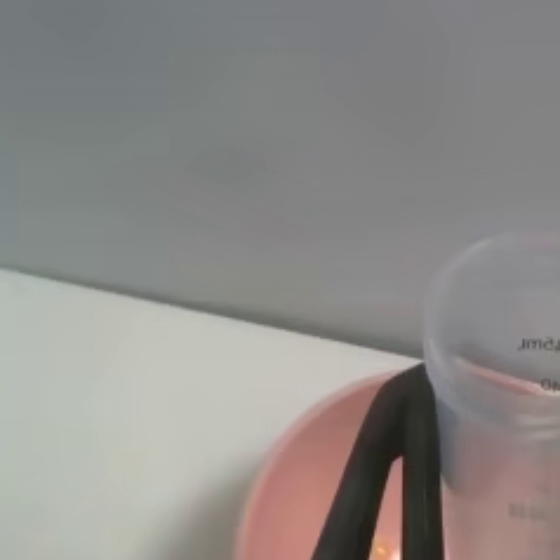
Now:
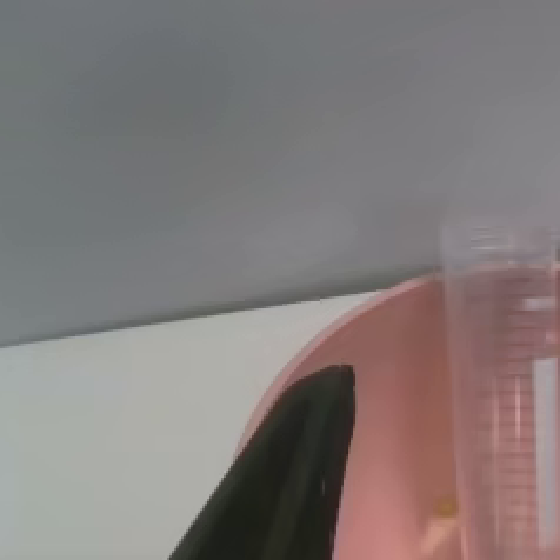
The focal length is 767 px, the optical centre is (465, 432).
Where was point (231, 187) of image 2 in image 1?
[295, 212]
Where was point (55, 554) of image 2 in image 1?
[7, 469]
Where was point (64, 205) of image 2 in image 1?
[144, 170]
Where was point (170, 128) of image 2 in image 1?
[273, 149]
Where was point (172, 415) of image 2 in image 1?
[156, 380]
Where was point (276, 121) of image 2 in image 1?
[361, 179]
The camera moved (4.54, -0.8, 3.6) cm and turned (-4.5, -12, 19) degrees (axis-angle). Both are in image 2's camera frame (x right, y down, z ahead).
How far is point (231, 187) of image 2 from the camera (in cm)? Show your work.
In image 1: (295, 212)
Lens distortion: small
Corrected for the turn = (295, 212) rotated by (4.5, 12, -19) degrees = (383, 196)
Shift in x = 383 − 231 = 152 px
Pixels from centre = 383 − 465 = -82 px
Depth = (focal length × move right − pixels from centre × move ahead) / shift = (767 × 4.54 − (-82) × 3.6) / 152 = (3482.18 − (-295.2)) / 152 = 3777.38 / 152 = 24.9 cm
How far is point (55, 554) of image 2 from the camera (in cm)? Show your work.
In image 1: (7, 469)
Lens distortion: small
Corrected for the turn = (7, 469) rotated by (4.5, 12, -19) degrees = (226, 517)
Shift in x = 226 − 55 = 171 px
Pixels from centre = 226 − 465 = -239 px
Depth = (focal length × move right − pixels from centre × move ahead) / shift = (767 × 4.54 − (-239) × 3.6) / 171 = (3482.18 − (-860.4)) / 171 = 4342.58 / 171 = 25.4 cm
